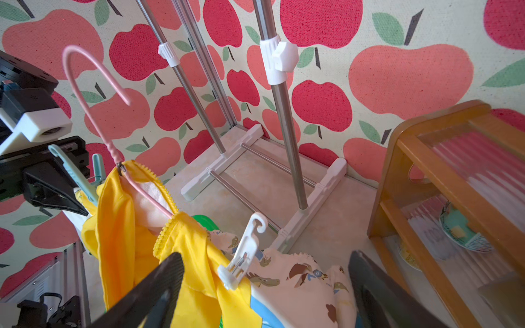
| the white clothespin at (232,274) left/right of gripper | left |
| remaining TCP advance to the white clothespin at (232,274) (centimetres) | 2.7 |
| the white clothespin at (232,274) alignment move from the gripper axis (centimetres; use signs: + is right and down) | [-2.5, 5.0] |
